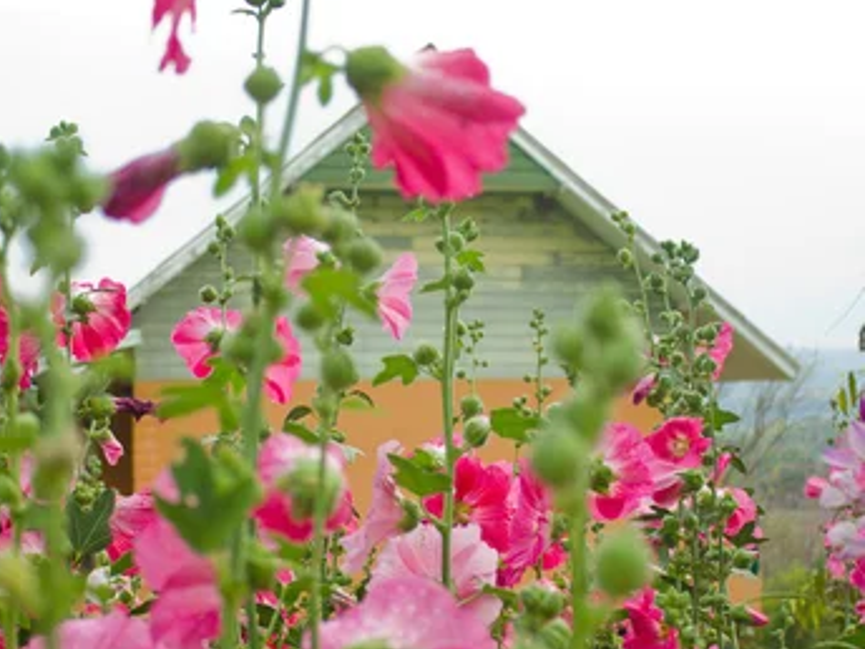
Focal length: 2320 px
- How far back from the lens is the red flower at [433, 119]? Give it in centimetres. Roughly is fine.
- In camera coordinates, the red flower at [433, 119] has a depth of 83 centimetres.
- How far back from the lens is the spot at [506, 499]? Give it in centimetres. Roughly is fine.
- In camera coordinates, the spot at [506, 499] has a depth of 99 centimetres.
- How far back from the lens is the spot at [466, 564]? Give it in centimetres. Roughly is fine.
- In camera coordinates, the spot at [466, 564] has a depth of 95 centimetres.
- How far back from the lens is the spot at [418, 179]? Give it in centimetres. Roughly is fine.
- In camera coordinates, the spot at [418, 179] has a depth of 83 centimetres.
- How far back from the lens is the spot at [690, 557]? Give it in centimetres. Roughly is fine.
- In camera coordinates, the spot at [690, 557] has a depth of 106 centimetres.
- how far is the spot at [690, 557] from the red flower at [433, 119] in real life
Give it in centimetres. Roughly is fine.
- The 3D distance between the red flower at [433, 119] and the spot at [690, 557] comes to 32 centimetres.
